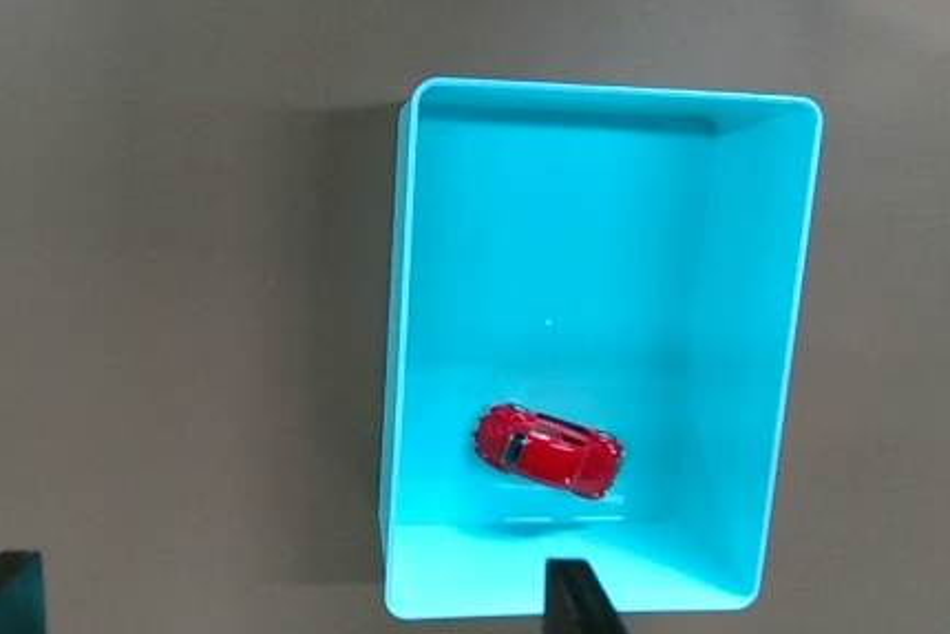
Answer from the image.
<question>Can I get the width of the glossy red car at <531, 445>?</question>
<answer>4.3 cm.</answer>
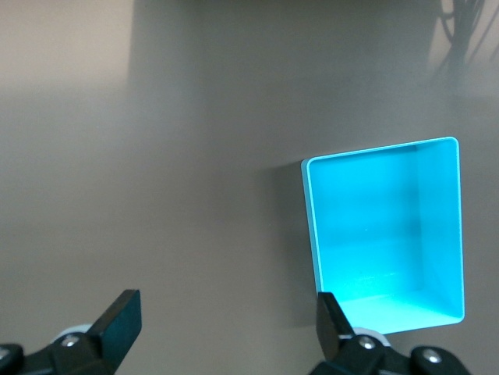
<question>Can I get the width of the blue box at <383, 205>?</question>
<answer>24.1 cm.</answer>
